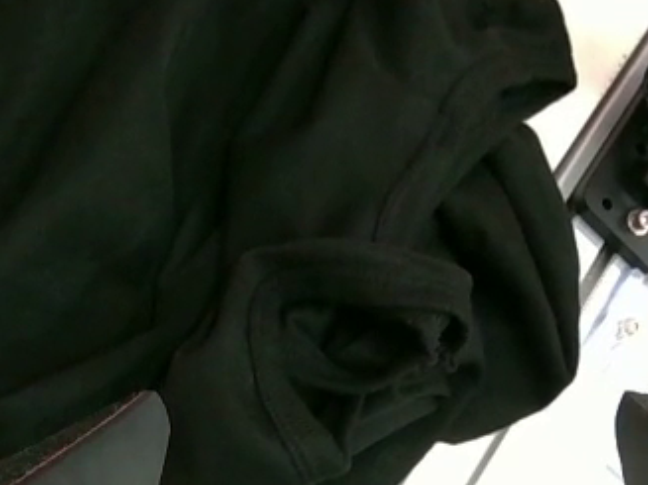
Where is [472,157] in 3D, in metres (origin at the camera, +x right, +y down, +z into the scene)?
(0.061, -0.034, 0.317)

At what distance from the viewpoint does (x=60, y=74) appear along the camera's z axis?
30.8 cm

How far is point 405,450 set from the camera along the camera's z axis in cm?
30.2

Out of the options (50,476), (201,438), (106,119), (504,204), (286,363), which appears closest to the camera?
(50,476)

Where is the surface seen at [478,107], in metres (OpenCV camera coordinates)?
(0.063, -0.054, 0.319)

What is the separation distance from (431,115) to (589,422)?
171 millimetres

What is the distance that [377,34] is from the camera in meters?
0.312

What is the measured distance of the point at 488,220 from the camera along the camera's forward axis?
317mm

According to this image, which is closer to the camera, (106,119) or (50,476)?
(50,476)

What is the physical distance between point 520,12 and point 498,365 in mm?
170

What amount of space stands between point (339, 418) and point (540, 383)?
0.334 feet

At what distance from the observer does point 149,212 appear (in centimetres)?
29.3

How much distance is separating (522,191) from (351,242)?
98mm

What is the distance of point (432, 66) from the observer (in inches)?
12.14

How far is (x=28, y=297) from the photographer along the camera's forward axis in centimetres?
27.6

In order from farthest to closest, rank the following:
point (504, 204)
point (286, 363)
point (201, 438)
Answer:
point (504, 204) → point (286, 363) → point (201, 438)

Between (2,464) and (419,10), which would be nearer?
(2,464)

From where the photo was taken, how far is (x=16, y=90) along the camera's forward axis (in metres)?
0.302

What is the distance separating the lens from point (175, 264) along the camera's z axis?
0.299m

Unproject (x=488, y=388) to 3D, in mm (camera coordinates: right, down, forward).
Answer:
(69, 61, 316)

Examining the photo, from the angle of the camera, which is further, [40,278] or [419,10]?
[419,10]

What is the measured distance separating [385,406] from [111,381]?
0.097 metres

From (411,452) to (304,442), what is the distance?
0.246ft
